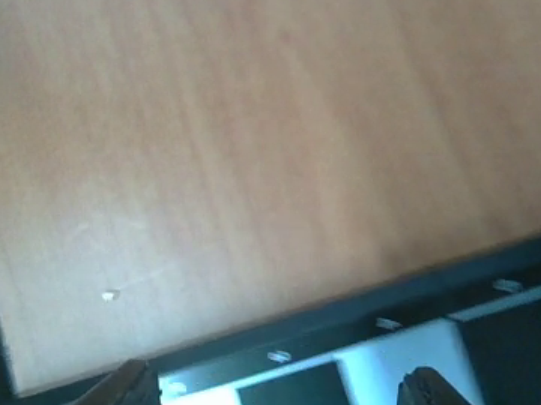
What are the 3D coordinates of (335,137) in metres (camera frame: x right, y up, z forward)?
(0.020, 0.020, 0.182)

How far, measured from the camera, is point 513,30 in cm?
17.5

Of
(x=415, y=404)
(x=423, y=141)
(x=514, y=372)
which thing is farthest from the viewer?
(x=423, y=141)

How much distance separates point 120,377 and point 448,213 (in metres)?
0.119

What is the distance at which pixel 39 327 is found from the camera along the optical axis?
19.6cm

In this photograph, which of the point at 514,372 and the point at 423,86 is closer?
the point at 514,372

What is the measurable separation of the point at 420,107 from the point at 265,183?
0.174 ft

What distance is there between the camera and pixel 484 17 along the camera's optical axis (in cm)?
17.7

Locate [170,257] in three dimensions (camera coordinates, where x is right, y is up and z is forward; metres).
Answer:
(-0.032, -0.017, 0.189)

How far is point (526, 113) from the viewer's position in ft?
0.568

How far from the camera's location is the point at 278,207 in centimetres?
18.4

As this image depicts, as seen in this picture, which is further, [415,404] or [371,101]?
[371,101]

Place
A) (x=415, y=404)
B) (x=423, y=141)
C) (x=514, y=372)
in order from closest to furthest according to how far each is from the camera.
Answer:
(x=415, y=404) < (x=514, y=372) < (x=423, y=141)

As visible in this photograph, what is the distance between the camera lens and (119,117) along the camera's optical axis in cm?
19.5

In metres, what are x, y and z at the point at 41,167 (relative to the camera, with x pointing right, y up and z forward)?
(-0.077, 0.012, 0.199)

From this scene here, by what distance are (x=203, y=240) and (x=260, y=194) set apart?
0.024 meters

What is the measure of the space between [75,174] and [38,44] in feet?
0.158

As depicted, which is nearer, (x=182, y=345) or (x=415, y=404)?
(x=415, y=404)

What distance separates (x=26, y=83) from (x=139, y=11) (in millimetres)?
47

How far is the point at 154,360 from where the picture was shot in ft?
0.569

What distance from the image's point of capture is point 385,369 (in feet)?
0.527

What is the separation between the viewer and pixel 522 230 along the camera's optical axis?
0.172 meters

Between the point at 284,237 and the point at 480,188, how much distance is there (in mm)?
61
